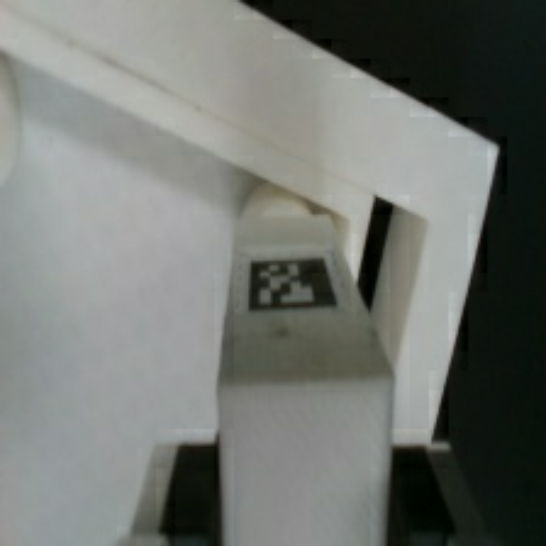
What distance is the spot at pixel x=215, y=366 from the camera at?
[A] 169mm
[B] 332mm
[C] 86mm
[A] 169mm
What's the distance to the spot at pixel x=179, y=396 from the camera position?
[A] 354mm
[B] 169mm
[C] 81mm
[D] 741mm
[B] 169mm
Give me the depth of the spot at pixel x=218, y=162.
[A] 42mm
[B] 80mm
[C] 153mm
[C] 153mm
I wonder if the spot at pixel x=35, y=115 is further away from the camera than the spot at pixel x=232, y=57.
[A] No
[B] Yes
[B] Yes
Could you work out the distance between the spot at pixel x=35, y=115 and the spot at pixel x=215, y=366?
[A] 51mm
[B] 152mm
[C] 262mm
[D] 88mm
[D] 88mm
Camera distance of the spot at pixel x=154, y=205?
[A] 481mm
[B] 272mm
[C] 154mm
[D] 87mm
[C] 154mm
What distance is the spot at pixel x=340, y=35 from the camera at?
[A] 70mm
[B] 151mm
[B] 151mm
